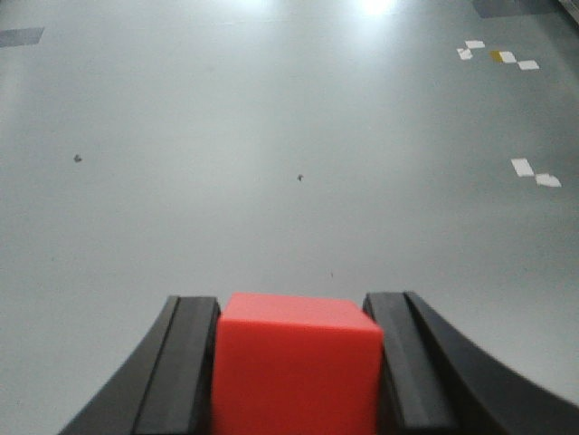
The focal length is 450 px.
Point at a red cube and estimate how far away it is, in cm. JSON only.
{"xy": [298, 360], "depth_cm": 8.4}
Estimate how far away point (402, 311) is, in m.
0.101
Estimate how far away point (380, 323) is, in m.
0.096
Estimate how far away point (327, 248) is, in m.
1.209
